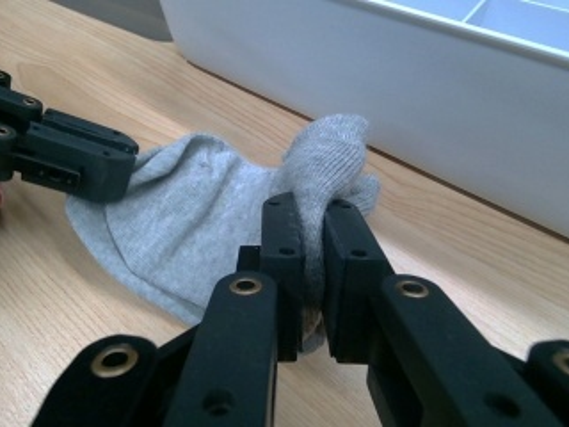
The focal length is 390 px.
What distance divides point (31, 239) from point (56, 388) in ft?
0.535

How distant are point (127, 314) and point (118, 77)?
171 millimetres

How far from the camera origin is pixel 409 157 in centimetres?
19.1

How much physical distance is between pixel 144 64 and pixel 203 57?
5.0 centimetres

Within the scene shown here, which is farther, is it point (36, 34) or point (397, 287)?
point (36, 34)

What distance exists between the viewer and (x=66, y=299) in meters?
0.165

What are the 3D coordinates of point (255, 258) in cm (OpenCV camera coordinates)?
(-0.7, 1.1, 9.2)

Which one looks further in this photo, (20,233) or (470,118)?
(20,233)

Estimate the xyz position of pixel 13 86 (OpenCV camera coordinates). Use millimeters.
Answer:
(-185, -87, 257)

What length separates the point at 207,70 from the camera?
0.838 feet

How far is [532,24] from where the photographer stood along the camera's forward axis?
0.185m

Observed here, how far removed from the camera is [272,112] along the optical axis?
0.747 feet

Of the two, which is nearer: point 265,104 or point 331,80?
point 331,80

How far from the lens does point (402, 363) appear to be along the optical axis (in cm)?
6.1

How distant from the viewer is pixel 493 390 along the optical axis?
0.048 m

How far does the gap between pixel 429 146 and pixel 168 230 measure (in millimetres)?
123

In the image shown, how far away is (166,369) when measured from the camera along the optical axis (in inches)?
2.39
